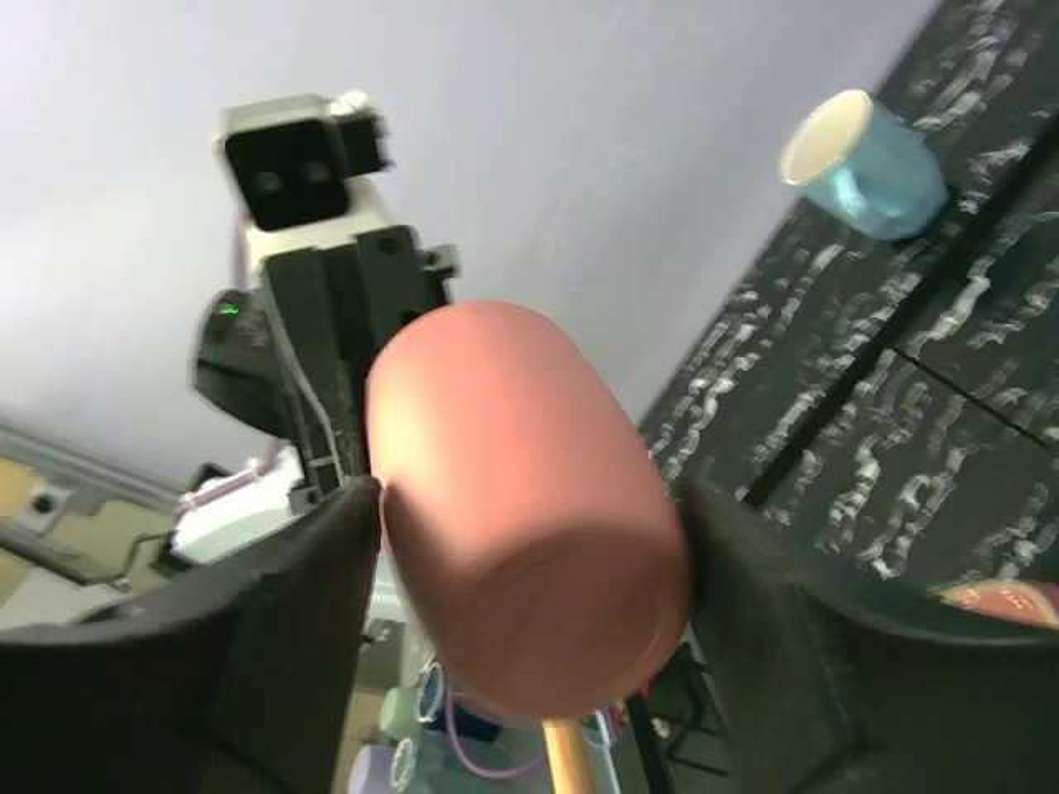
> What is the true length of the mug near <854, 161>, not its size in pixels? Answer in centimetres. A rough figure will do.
13
